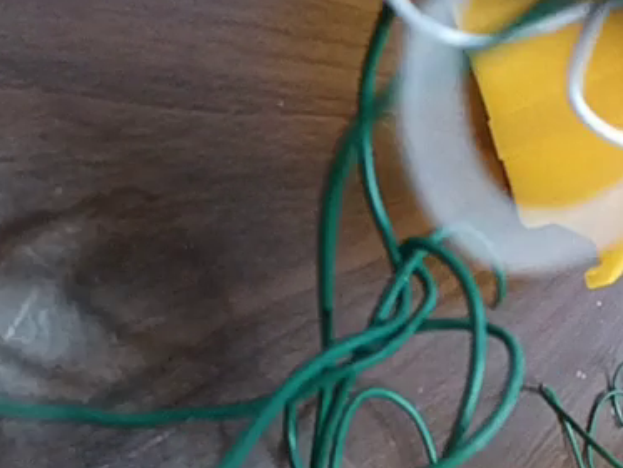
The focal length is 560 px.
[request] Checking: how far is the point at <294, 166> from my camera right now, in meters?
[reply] It's roughly 0.122 m from the lens.
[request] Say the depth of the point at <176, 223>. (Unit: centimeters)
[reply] About 9.8 cm from the camera.
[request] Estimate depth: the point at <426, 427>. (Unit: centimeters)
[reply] The camera is 12.9 cm from the point at <426, 427>.
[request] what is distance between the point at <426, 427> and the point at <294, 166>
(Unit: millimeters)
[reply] My estimate is 70 mm.
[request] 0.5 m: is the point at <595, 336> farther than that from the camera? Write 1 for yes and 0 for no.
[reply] 0
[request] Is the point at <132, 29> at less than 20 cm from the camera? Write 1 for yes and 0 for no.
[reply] 1
